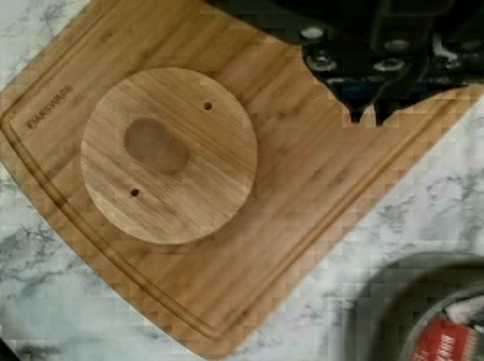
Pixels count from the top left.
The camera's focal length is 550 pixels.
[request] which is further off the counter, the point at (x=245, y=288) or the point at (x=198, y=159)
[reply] The point at (x=198, y=159)
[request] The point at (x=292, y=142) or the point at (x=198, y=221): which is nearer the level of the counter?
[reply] The point at (x=292, y=142)
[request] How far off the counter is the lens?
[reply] 47.9cm
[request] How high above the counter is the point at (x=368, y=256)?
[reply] 0.0cm
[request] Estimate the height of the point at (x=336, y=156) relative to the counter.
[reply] 2.0cm
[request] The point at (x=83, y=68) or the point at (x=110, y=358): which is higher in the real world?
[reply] The point at (x=83, y=68)
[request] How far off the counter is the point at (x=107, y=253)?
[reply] 1.9cm
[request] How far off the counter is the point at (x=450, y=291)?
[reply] 14.2cm
